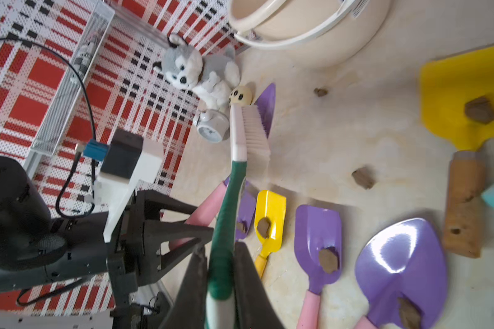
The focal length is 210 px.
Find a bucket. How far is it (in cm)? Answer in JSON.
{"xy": [314, 5], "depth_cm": 26.8}
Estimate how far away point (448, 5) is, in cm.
26.5
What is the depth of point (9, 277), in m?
0.18
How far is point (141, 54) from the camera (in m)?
0.79
